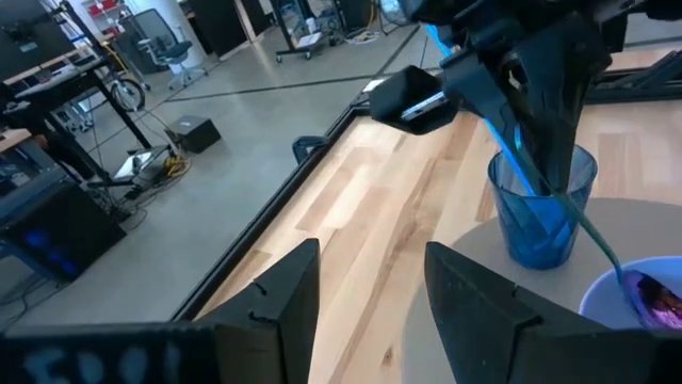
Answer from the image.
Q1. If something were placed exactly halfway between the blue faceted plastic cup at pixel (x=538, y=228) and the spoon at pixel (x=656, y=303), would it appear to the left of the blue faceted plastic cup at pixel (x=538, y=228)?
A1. No

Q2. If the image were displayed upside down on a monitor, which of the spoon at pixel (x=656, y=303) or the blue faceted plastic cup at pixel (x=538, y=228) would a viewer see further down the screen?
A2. The blue faceted plastic cup

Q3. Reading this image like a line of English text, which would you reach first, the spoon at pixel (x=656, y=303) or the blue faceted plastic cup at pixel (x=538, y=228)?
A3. The blue faceted plastic cup

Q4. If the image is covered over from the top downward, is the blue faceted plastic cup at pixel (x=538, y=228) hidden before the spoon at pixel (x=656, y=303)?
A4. Yes

